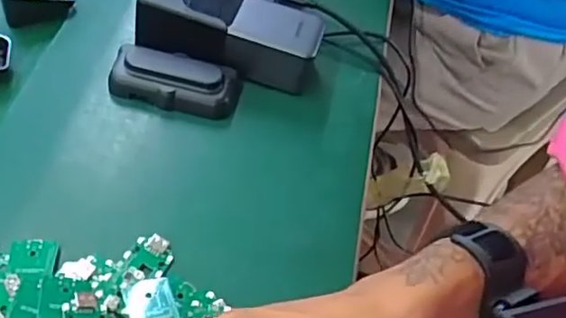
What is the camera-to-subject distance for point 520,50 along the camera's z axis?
2.534ft

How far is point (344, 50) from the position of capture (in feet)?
1.906

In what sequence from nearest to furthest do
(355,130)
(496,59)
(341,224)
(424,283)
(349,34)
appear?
(424,283)
(341,224)
(355,130)
(349,34)
(496,59)

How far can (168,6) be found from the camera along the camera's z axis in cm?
49.6

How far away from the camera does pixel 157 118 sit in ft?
1.628

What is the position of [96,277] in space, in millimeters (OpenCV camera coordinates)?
(-127, 80, 390)

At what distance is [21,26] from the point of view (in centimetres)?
54.4

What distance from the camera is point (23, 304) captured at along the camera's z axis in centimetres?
35.6

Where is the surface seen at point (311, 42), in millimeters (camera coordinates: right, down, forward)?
(22, -97, 508)

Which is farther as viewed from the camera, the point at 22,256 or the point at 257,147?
the point at 257,147

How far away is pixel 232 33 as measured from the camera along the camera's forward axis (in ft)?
1.634

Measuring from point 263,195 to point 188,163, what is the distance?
6.7 centimetres

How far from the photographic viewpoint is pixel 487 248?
0.360 meters

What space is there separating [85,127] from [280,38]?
0.178 m

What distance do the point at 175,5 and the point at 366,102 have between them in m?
0.183

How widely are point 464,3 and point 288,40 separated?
34.0cm

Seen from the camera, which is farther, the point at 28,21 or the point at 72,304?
the point at 28,21

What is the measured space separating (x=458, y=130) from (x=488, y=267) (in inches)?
20.88

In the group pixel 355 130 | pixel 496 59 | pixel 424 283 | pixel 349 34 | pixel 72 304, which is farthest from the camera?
pixel 496 59

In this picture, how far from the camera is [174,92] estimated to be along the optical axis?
0.492 meters

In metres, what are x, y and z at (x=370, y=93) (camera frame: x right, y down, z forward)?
(0.074, -0.057, 0.539)

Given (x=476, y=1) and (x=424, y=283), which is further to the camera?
(x=476, y=1)

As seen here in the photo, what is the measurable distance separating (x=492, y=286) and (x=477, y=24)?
487 mm
